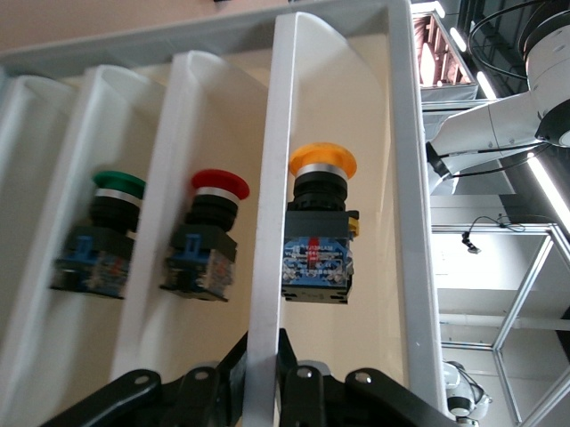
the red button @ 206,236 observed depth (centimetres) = 19.3
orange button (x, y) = 320,228
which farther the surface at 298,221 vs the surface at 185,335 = surface at 185,335
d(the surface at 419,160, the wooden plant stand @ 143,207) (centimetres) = not in the image
